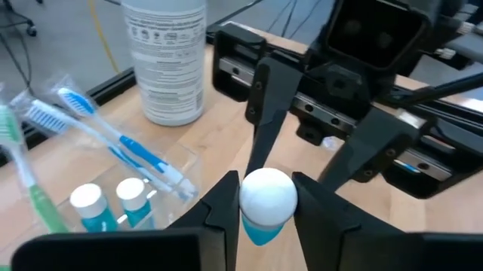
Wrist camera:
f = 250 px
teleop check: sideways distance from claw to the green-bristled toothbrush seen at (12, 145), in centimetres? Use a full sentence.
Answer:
The left-right offset of the green-bristled toothbrush seen at (12, 145) with respect to the end effector is 17.8 centimetres left.
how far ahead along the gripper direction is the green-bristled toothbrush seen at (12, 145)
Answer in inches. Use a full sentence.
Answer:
The fingertips would draw even with the green-bristled toothbrush seen at (12, 145) after a forward move of 2.6 inches.
